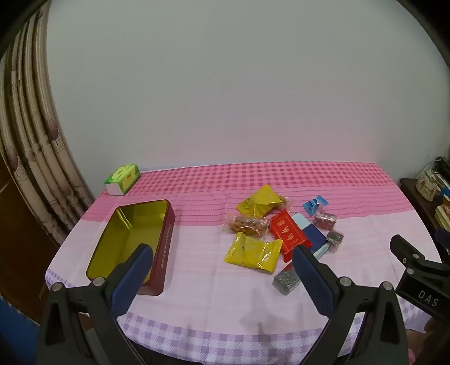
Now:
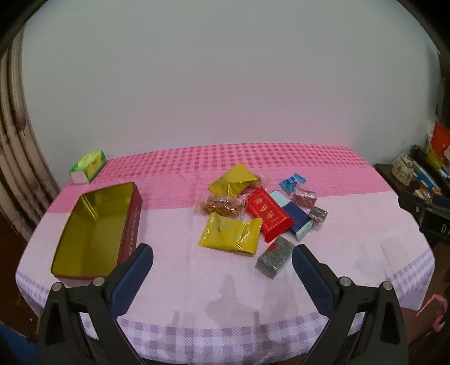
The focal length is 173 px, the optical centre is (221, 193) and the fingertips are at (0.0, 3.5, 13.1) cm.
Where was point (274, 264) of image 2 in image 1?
[288, 283]
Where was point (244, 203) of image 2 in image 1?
[268, 224]
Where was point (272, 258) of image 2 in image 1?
[287, 277]
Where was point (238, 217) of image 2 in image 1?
[261, 238]
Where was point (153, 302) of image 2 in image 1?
[178, 308]
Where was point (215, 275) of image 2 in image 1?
[236, 288]
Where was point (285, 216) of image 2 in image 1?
[304, 239]
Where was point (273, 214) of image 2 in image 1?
[293, 236]
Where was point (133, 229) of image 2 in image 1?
[166, 243]
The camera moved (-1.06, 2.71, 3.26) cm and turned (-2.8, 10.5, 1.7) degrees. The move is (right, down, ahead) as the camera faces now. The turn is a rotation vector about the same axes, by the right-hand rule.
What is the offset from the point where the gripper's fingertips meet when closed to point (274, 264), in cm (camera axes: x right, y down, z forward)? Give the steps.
Same point in image 1: (288, 283)
Lens distortion: too large to triangulate
Depth by eye ~ 23.0 cm
Right of the camera ~ 7.7 cm
Down from the camera ~ 10.4 cm
From the fingertips = (right, down, depth) - fingertips = (7.7, 10.4, 23.0) - (0.0, 3.5, 13.1) = (7.7, 6.9, 9.9) cm
Between the fingers? no
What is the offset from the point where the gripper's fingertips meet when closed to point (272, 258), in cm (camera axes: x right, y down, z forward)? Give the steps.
Same point in image 1: (287, 277)
Lens distortion: too large to triangulate
Depth by eye ~ 23.7 cm
Right of the camera ~ 7.5 cm
Down from the camera ~ 9.7 cm
From the fingertips = (right, down, depth) - fingertips = (7.5, 9.7, 23.7) - (0.0, 3.5, 13.1) = (7.5, 6.2, 10.6) cm
Between the fingers? no
